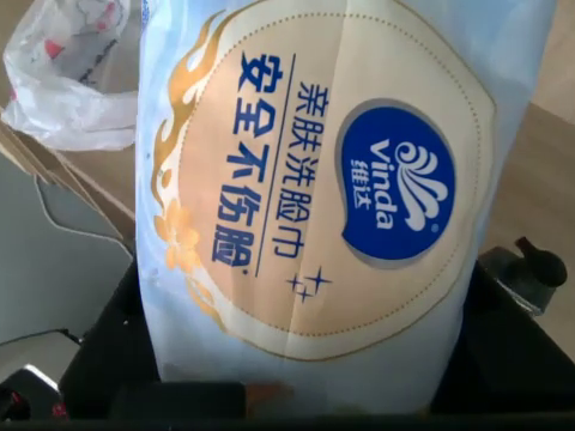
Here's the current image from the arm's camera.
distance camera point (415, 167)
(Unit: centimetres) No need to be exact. 6 centimetres
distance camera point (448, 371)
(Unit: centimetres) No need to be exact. 8 centimetres
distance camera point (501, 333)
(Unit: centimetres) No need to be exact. 8 centimetres
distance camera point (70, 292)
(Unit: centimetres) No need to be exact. 108 centimetres
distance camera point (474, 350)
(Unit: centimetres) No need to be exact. 8 centimetres
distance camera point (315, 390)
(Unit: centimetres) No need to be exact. 7 centimetres
